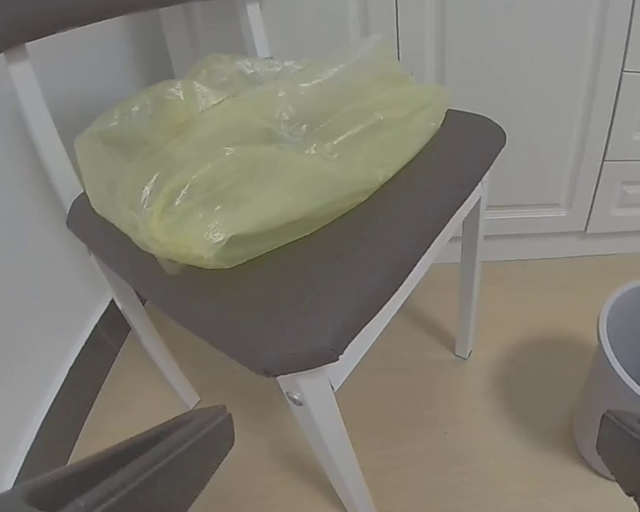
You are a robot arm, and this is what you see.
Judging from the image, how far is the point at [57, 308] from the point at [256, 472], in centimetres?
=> About 45.6 centimetres
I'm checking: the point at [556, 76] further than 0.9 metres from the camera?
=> No
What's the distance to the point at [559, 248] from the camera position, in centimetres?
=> About 81.3 centimetres
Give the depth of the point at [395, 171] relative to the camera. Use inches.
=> About 13.1 inches
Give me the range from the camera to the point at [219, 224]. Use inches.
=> About 9.8 inches
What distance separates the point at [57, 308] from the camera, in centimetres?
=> About 70.6 centimetres
